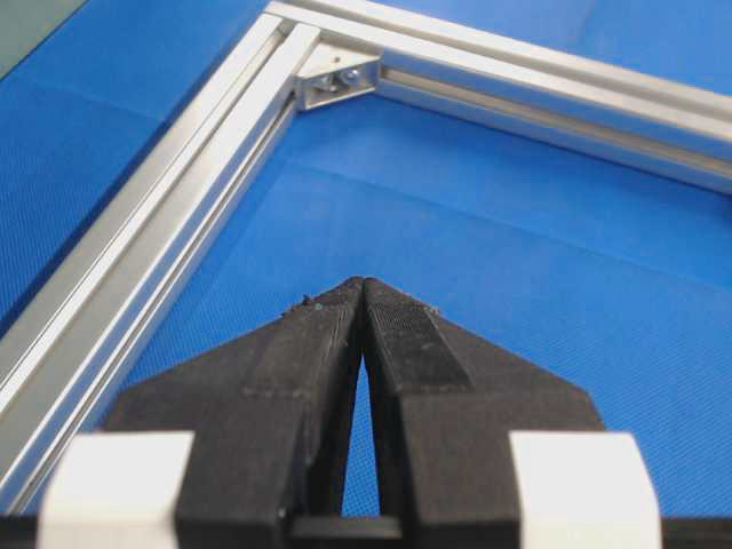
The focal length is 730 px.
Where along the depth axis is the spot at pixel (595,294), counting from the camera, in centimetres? 28.0 centimetres
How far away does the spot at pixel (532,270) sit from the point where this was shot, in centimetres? 28.6 centimetres
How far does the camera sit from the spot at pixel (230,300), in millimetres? 267 millimetres
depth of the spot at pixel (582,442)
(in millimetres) 69 millimetres
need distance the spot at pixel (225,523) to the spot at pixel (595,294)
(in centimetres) 24.3 centimetres
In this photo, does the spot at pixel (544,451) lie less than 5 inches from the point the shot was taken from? yes
